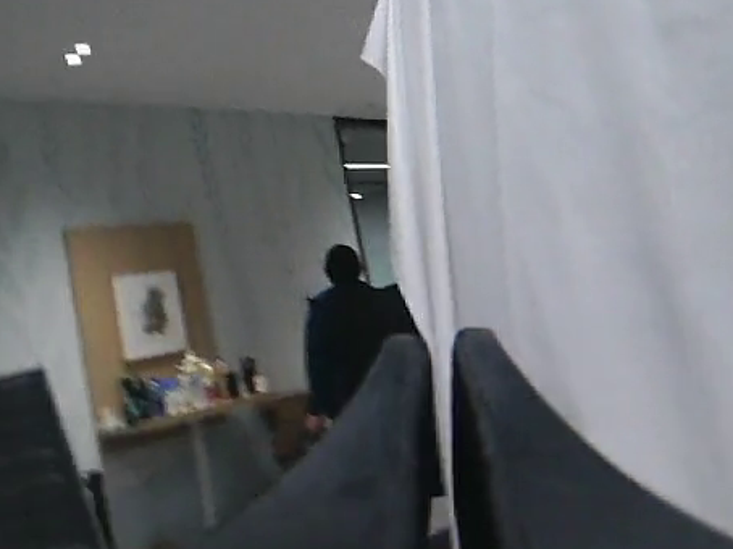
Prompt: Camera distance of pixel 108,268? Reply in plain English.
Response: Pixel 108,268 sits 5.58 meters from the camera.

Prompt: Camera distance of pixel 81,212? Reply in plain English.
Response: Pixel 81,212 sits 5.59 meters from the camera.

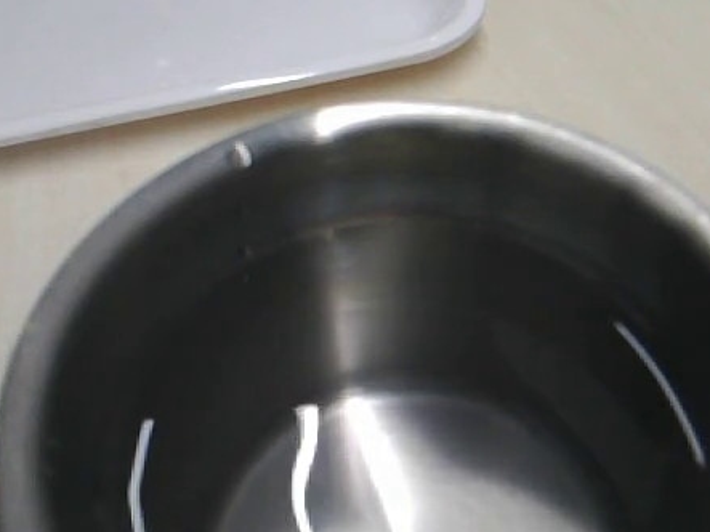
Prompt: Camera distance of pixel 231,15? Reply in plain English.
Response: Pixel 231,15 sits 0.25 meters from the camera.

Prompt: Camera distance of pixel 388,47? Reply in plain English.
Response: Pixel 388,47 sits 0.22 meters from the camera.

